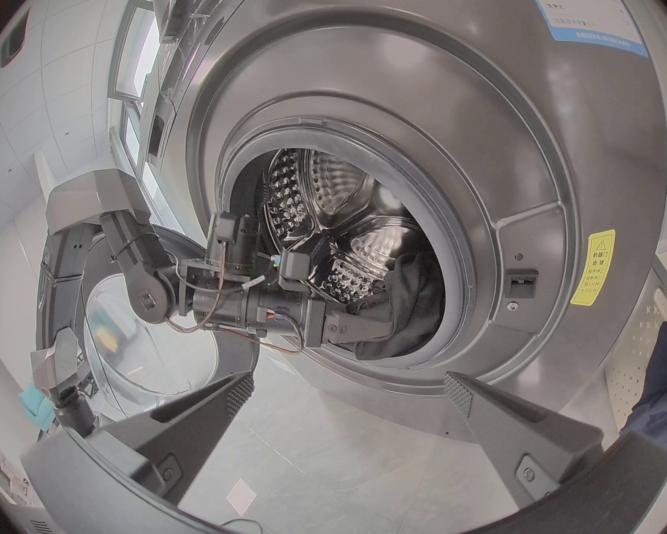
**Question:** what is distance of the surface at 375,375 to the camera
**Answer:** about 11.9 inches

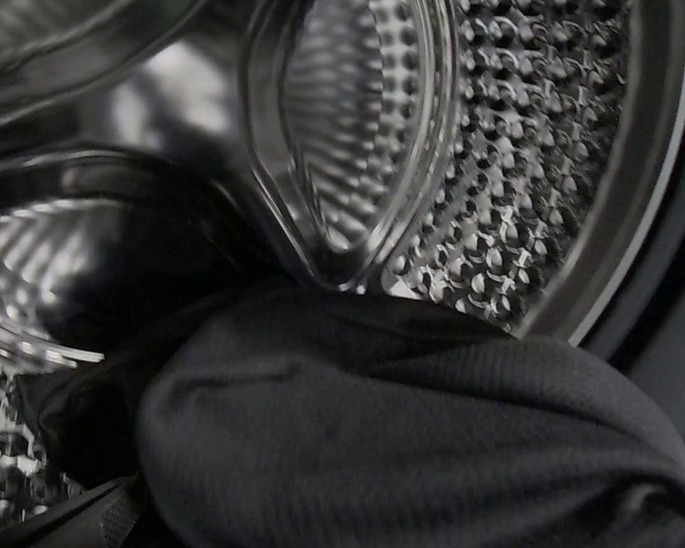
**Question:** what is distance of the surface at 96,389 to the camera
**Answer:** about 7.2 inches

